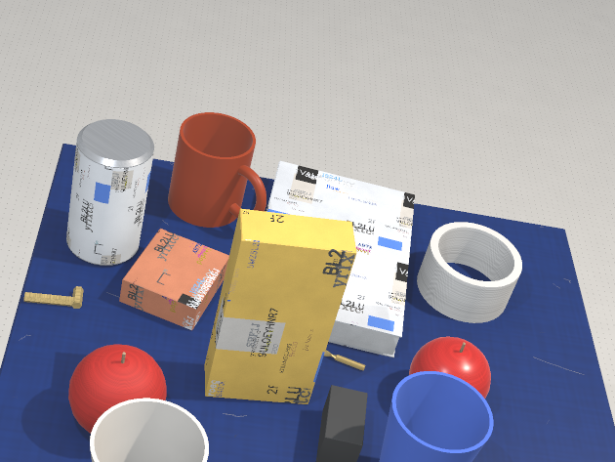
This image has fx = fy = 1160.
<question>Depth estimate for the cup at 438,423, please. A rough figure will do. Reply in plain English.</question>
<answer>Around 926 millimeters.</answer>
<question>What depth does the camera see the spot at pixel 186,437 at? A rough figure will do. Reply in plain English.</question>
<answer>Estimated at 856 millimeters.</answer>
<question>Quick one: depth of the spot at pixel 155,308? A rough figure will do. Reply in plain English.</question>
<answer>That's 1017 millimeters.</answer>
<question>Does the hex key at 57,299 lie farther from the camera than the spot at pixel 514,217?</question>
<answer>No</answer>
